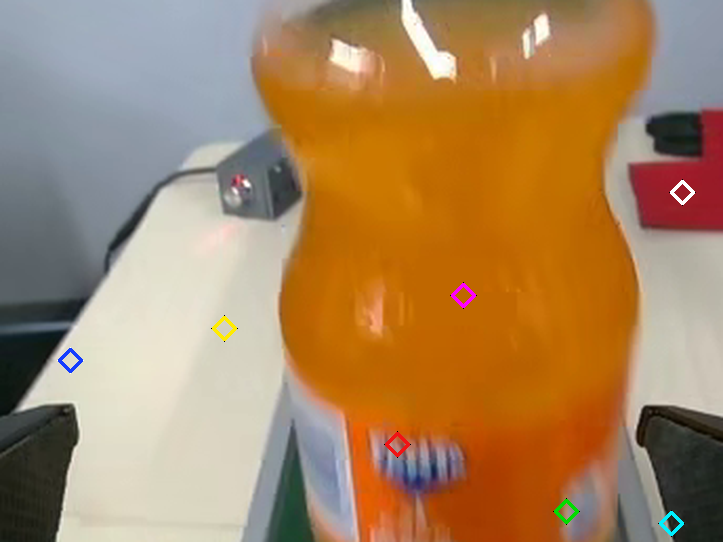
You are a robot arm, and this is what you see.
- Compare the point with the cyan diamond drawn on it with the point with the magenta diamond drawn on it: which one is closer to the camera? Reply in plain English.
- The point with the cyan diamond drawn on it is closest.
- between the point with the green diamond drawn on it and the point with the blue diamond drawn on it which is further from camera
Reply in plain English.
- That's the point with the blue diamond drawn on it.
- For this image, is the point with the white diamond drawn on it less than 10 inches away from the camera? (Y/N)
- N
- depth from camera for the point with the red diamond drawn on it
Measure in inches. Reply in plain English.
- Somewhere near 5.6 inches.
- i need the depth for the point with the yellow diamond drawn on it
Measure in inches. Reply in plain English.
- It's 16.9 inches away.
